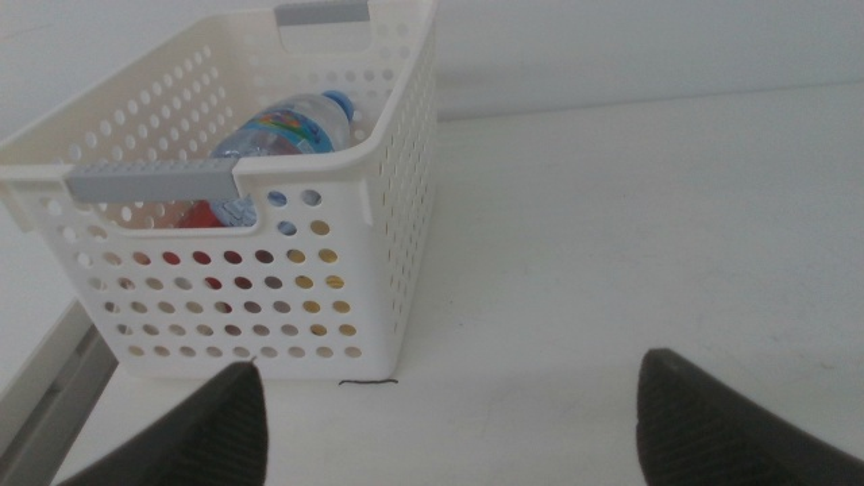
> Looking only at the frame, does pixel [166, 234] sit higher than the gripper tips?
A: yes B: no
A
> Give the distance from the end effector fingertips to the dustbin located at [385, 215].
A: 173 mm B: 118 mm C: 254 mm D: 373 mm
A
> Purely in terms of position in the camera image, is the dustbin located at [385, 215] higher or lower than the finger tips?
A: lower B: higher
B
